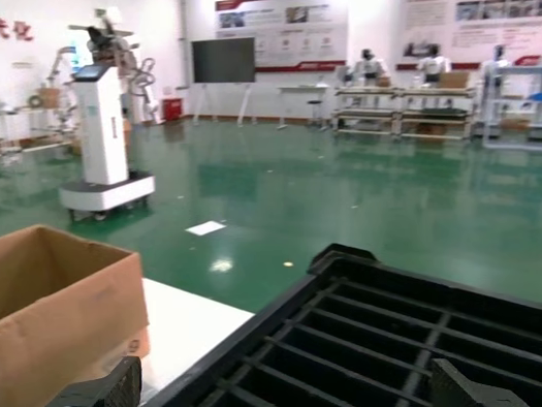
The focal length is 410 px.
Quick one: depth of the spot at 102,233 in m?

2.99 metres

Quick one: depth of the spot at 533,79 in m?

5.79 metres

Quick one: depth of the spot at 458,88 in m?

6.08 metres

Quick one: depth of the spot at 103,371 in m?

0.53 metres

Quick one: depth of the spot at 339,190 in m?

3.88 metres

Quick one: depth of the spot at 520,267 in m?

2.46 metres

